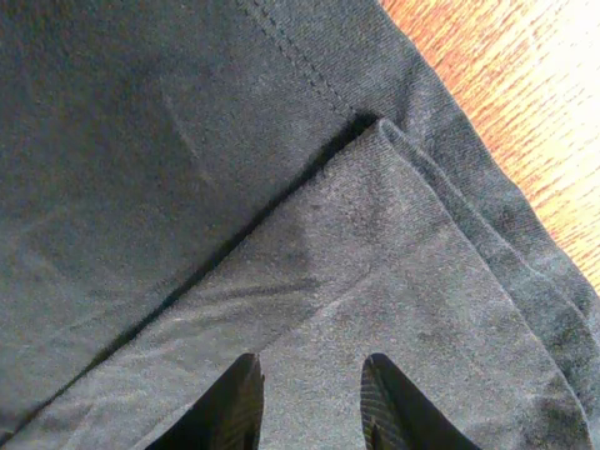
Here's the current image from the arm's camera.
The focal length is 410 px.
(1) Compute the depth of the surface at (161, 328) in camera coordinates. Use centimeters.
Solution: It's roughly 16.9 centimeters from the lens.
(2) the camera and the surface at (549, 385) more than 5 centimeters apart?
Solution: Yes
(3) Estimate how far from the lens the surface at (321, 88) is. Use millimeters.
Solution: The surface at (321, 88) sits about 102 millimeters away.
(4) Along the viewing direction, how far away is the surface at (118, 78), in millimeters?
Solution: Its depth is about 116 millimeters.
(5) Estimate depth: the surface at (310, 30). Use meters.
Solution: I'd estimate 0.095 meters.
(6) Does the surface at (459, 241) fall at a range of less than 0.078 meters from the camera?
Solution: No
